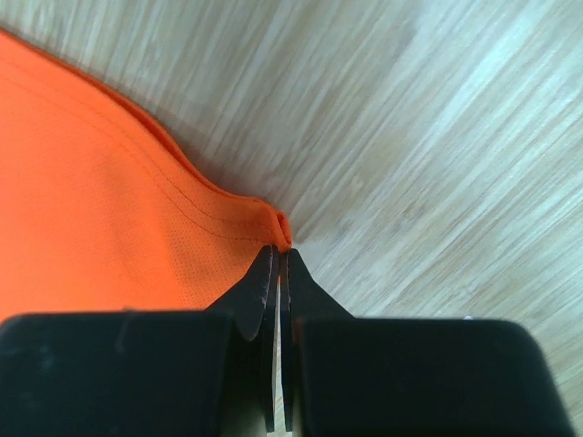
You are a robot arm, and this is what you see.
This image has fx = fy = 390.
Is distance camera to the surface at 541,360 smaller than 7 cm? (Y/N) Y
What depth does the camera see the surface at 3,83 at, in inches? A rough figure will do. 5 in
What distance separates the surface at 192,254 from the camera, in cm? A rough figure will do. 16 cm
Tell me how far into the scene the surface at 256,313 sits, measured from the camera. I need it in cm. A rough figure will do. 8 cm
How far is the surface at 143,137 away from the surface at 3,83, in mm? 54 mm
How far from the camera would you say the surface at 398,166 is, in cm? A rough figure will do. 14 cm
